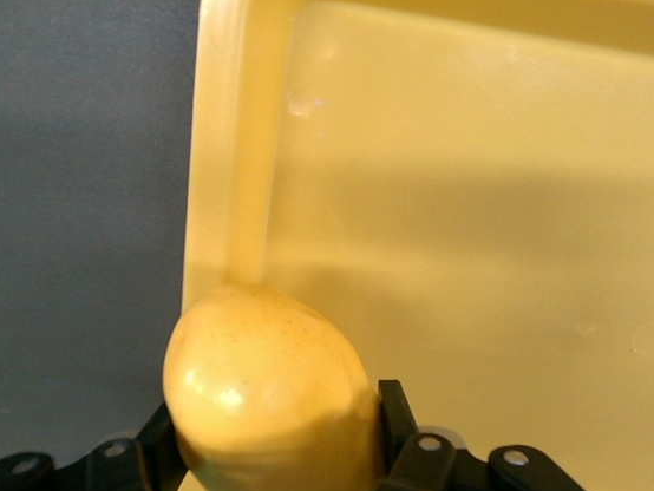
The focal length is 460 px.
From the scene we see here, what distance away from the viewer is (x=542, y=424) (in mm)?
219

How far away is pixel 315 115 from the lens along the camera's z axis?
16.8 cm

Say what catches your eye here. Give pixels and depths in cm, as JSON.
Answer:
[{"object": "yellow-tan potato", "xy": [267, 385], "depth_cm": 11.3}]

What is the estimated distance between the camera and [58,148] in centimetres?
17.5

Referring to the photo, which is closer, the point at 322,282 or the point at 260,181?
the point at 260,181

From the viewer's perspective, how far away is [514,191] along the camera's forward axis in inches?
7.07

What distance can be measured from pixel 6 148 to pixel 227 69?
0.101m

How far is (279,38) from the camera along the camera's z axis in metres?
0.153

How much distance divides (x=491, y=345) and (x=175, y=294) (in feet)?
0.458

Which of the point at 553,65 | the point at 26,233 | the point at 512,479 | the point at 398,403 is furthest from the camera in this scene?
the point at 26,233

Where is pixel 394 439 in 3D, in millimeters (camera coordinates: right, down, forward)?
(18, 53, 124)

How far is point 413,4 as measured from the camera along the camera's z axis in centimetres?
15.5

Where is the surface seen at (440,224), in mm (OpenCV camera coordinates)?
(45, -8, 182)

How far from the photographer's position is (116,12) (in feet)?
0.522

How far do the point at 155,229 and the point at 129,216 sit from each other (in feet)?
0.038

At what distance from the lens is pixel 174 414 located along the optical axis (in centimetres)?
12.1

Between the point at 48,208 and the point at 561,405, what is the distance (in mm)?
243

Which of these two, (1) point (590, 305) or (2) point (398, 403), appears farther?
(1) point (590, 305)
